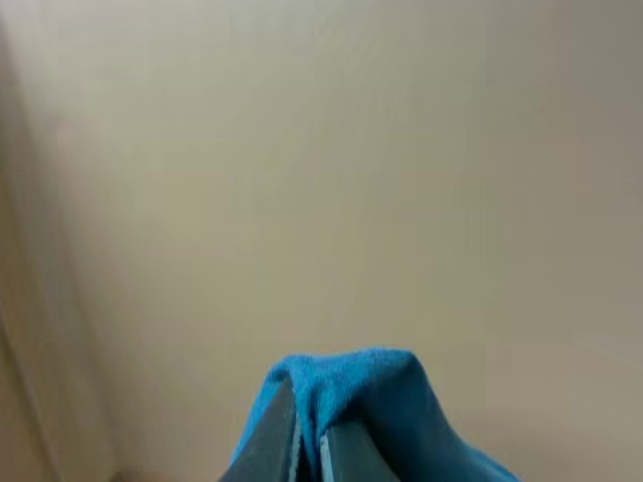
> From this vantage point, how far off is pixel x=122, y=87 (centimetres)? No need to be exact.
45 centimetres
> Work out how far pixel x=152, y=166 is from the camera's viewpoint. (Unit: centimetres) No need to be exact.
48 centimetres
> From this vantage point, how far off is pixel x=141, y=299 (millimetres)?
553 millimetres
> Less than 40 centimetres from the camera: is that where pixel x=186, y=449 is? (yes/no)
no
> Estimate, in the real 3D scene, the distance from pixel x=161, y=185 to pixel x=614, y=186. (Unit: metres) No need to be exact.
0.45 metres
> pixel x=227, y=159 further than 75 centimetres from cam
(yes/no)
no
